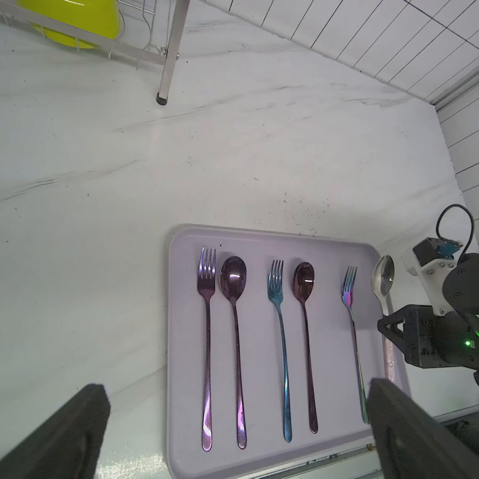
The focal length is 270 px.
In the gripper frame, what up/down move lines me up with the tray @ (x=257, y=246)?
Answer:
Down 0.102 metres
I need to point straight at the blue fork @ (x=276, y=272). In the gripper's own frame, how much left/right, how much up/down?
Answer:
Right 0.082 metres / down 0.132 metres
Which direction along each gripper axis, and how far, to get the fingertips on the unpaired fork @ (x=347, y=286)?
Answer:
Right 0.208 metres / down 0.176 metres / forward 0.298 metres
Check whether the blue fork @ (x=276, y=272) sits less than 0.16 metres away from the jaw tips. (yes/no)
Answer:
No
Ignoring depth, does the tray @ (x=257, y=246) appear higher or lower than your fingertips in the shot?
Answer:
Higher
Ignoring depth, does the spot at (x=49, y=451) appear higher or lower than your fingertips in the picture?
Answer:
Lower
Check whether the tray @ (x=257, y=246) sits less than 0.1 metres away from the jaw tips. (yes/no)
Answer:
No
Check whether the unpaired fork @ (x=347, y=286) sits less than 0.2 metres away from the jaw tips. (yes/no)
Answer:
No
